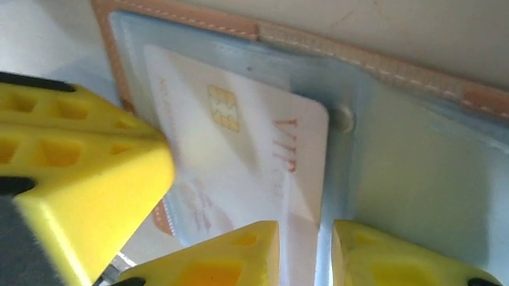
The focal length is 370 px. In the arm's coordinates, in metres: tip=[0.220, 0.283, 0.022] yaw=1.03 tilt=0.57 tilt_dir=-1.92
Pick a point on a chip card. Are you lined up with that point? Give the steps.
Chip card: at (251, 153)
Where the gripper would land: (312, 231)
Offset right in the picture ≈ -0.018 m
Offset up in the picture ≈ 0.017 m
Picture right, in the arm's axes = (cos(yaw), sin(yaw)) = (cos(1.03), sin(1.03)) = (0.515, 0.857)
Picture up, in the arm's axes = (-sin(yaw), cos(yaw)) = (-0.857, 0.515)
Move = offset right × picture right + offset up × picture up = -0.018 × (0.515, 0.857) + 0.017 × (-0.857, 0.515) = (-0.024, -0.007) m
Target = tip + move = (0.220, 0.283) + (-0.024, -0.007) = (0.196, 0.276) m
Length of the move = √((-0.024)² + (-0.007)²) = 0.025 m
Lined up (within 0.02 m)? 0.025 ≥ 0.02, so no
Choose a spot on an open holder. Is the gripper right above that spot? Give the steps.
Open holder: at (473, 101)
Where the gripper would land: (312, 231)
Offset right in the picture ≈ 0.028 m
Offset up in the picture ≈ 0.046 m
Picture right, in the arm's axes = (cos(yaw), sin(yaw)) = (cos(1.03), sin(1.03)) = (0.515, 0.857)
Picture up, in the arm's axes = (-sin(yaw), cos(yaw)) = (-0.857, 0.515)
Move = offset right × picture right + offset up × picture up = 0.028 × (0.515, 0.857) + 0.046 × (-0.857, 0.515) = (-0.025, 0.048) m
Target = tip + move = (0.220, 0.283) + (-0.025, 0.048) = (0.195, 0.331) m
Length of the move = √((-0.025)² + 0.048²) = 0.054 m
Lined up (within 0.02 m)? 0.054 ≥ 0.02, so no
